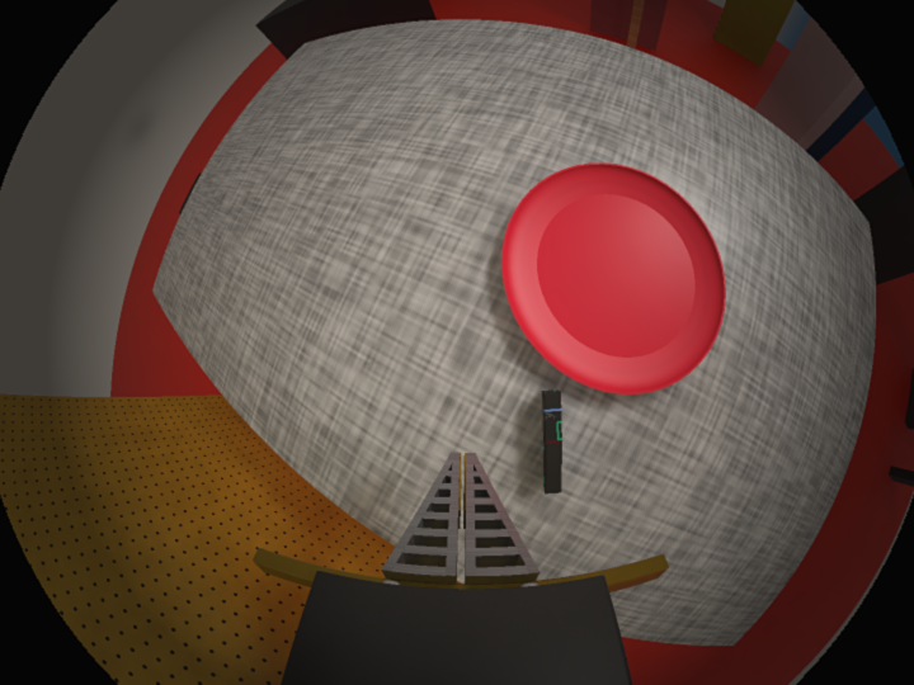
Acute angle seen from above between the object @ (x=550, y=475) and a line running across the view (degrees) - 87 degrees
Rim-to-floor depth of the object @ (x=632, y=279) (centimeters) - 1.0 cm
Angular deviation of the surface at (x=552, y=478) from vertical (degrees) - 89 degrees
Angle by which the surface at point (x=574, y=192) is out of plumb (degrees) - 74 degrees
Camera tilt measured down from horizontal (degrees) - 76 degrees
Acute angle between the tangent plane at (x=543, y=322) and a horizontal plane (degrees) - 18 degrees
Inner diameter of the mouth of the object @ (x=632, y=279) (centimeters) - 16.4 cm
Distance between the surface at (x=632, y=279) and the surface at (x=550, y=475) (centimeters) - 13.9 cm
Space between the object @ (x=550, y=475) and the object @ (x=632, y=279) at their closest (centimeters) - 1.0 cm
